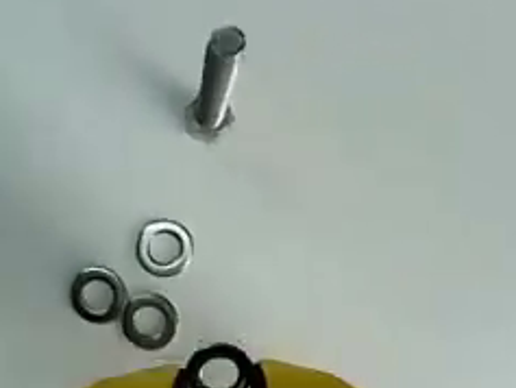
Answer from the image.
How far from the camera would you say the washer at <160, 227> is?
a: 24.5 centimetres
b: 15.7 centimetres
c: 38.0 centimetres
d: 10.1 centimetres
b
How far should the jaws open to grab the washer at <160, 227>?
1.9 centimetres
